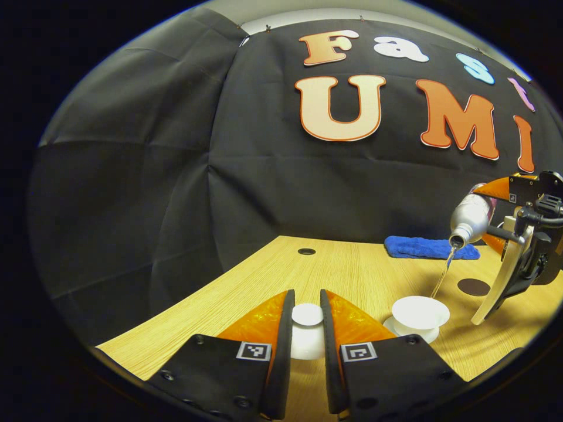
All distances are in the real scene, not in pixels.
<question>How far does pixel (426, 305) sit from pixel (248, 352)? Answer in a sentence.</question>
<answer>The actual distance between pixel (248, 352) and pixel (426, 305) is close to 25.7 centimetres.</answer>
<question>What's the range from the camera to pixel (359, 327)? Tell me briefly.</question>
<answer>From the lens, pixel (359, 327) is about 7.9 centimetres away.</answer>
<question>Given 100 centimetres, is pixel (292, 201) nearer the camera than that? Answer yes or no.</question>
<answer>yes</answer>
